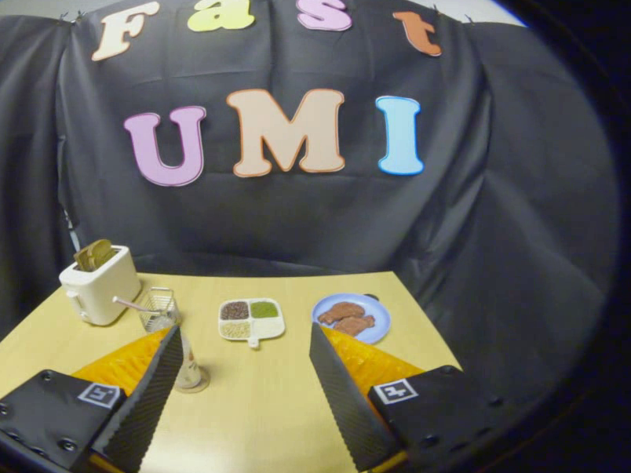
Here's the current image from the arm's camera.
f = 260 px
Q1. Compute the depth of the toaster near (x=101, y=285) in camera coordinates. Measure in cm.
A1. 44.1 cm.

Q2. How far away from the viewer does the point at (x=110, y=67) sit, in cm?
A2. I'd estimate 51.3 cm.

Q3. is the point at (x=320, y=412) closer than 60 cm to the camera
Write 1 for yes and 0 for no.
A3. 1

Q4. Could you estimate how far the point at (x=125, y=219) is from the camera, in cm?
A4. Looks like 81.5 cm.

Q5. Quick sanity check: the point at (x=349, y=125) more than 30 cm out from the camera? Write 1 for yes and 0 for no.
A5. 1

